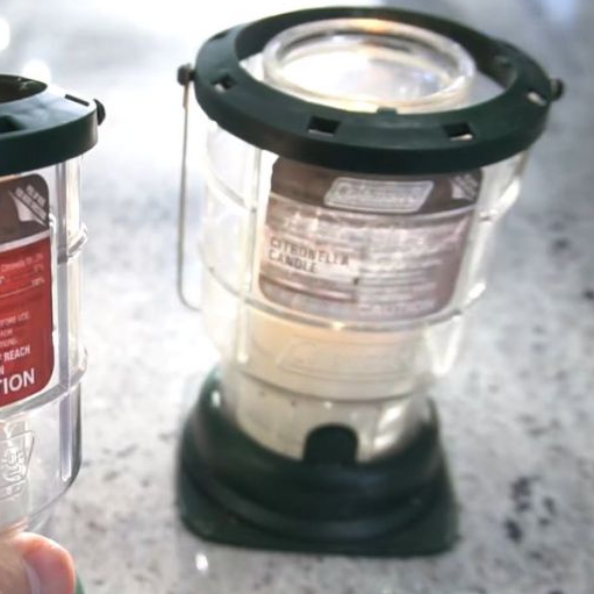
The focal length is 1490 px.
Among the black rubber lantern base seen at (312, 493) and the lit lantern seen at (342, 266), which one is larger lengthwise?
the lit lantern
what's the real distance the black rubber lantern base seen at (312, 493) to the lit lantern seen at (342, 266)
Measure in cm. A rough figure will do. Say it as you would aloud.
nine centimetres
